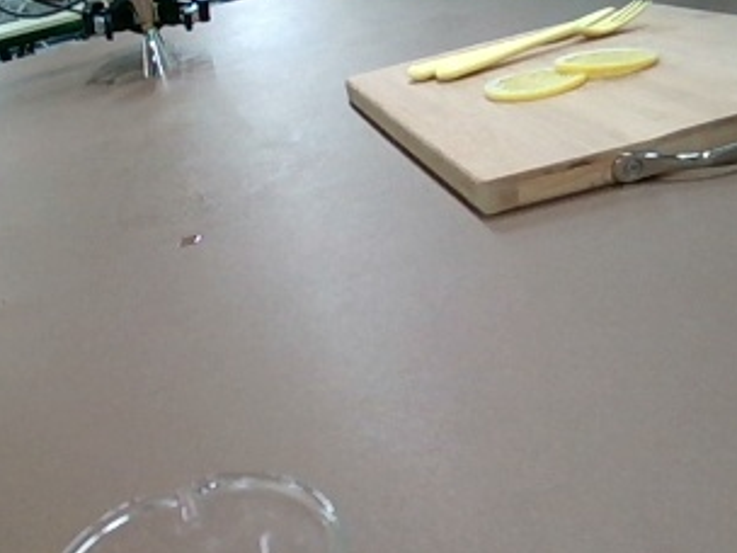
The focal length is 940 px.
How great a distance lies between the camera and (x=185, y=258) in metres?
0.463

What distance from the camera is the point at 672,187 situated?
1.381 feet

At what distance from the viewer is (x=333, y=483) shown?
25.4 cm

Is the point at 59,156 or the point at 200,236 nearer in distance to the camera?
the point at 200,236

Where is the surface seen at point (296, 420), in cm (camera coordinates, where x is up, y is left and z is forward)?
(-4.5, 2.2, 29.0)

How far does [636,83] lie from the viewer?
534 mm

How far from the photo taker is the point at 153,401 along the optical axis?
0.321 metres

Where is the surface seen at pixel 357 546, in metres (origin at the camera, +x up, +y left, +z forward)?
(-0.067, 0.003, 0.227)

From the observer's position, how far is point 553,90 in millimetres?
544

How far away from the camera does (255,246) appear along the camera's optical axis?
0.457m

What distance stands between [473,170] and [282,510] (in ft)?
0.885

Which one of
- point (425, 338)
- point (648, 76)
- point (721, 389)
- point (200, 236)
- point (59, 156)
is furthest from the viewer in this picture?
point (59, 156)

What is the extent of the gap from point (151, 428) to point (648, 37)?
1.492 feet

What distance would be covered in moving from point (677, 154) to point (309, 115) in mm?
335

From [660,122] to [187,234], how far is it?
0.238 metres

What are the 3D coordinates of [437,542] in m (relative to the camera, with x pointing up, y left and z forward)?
(-0.064, -0.017, 0.223)

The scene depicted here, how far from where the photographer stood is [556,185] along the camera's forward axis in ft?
1.422

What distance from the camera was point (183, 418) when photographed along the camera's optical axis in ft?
1.001

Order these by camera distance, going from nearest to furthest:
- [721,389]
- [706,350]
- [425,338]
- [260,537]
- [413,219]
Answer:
1. [260,537]
2. [721,389]
3. [706,350]
4. [425,338]
5. [413,219]

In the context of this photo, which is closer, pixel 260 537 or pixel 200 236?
pixel 260 537

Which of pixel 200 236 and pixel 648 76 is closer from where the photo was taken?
pixel 200 236

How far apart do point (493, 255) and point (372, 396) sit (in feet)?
0.371

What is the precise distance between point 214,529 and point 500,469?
0.293 ft
